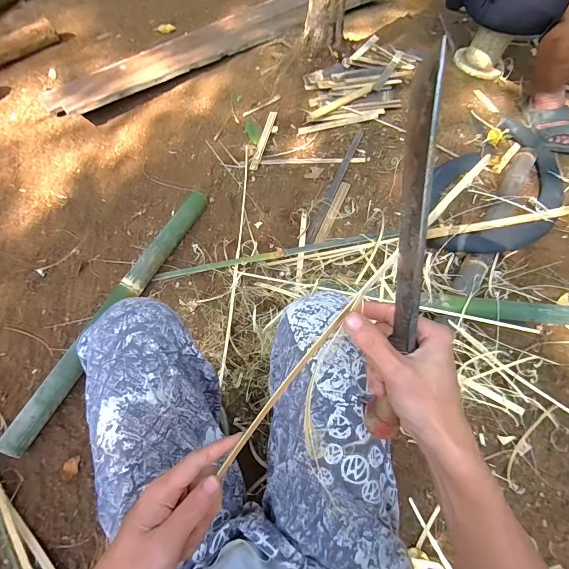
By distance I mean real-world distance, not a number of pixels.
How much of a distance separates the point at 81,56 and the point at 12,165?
2.146 ft

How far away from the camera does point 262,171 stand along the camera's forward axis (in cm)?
108.5

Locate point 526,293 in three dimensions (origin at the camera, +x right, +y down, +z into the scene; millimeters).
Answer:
(651, 24, 936)

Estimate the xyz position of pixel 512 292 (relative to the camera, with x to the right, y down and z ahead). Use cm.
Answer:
(59.7, 2.1, 91.0)

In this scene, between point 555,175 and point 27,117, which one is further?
point 27,117

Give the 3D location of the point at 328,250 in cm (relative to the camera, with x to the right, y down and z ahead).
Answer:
(12.4, -9.7, 97.7)

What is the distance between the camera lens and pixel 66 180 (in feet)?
3.682

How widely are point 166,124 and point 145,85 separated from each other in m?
0.192

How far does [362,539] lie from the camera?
1.294 feet

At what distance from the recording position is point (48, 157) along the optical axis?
3.857 feet

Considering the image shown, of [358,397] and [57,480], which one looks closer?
[358,397]

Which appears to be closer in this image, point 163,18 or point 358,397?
point 358,397

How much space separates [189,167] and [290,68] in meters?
0.502

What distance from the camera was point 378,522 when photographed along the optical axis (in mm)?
397

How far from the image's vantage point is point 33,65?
1427 millimetres

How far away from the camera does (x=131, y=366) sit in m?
0.394

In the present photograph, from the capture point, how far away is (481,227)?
925mm

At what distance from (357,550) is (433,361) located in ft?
0.881

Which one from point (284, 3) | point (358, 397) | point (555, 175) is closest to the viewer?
point (358, 397)

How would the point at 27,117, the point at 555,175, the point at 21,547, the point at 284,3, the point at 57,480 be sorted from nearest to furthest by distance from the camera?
1. the point at 21,547
2. the point at 57,480
3. the point at 555,175
4. the point at 27,117
5. the point at 284,3

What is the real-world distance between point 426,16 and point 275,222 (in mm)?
1382

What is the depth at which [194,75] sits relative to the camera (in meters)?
1.332

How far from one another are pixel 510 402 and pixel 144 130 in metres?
1.356
